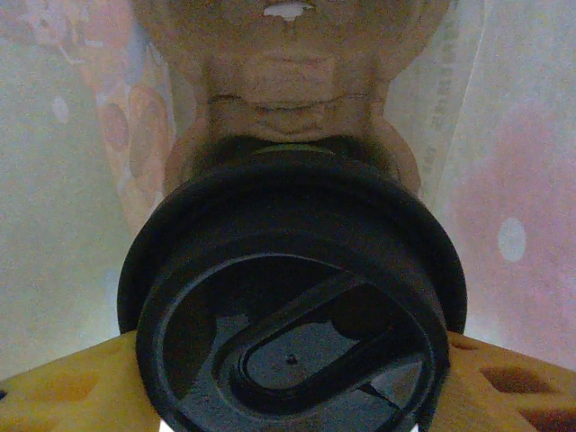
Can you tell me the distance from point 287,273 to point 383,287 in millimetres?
21

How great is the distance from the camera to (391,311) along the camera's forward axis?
0.262ft

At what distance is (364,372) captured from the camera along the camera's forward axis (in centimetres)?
8.1

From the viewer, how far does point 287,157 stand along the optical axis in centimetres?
8.5

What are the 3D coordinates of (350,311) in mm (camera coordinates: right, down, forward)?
(15, 22, 81)

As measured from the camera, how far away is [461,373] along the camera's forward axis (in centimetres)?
7.0

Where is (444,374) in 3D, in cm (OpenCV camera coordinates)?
(3.5, 3.4, 7.6)

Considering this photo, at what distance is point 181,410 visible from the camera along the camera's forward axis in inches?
3.33

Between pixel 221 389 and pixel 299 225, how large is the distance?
4.6 cm

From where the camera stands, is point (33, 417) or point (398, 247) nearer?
point (33, 417)

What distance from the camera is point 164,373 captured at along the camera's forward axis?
0.079 meters

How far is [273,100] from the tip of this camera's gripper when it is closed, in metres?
0.070

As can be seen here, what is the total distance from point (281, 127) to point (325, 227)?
4.7 cm

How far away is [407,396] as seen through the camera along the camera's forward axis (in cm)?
8.2

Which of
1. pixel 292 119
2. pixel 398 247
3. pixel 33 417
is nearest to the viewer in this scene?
pixel 33 417

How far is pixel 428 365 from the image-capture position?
0.253ft

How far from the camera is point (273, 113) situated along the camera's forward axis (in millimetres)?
108

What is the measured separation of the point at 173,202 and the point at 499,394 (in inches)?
3.00

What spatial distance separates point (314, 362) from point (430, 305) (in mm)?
32

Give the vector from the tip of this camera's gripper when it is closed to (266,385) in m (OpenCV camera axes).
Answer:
(-0.006, 0.008, -0.003)

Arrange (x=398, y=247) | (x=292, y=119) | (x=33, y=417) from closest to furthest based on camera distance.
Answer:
(x=33, y=417) < (x=398, y=247) < (x=292, y=119)

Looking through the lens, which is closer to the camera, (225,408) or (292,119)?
(225,408)

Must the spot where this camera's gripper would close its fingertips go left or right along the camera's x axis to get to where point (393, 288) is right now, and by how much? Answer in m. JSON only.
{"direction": "right", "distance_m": 0.021}

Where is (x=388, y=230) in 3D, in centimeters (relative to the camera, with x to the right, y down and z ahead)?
(2.5, 0.3, 8.4)

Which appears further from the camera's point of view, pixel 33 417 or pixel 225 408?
pixel 225 408
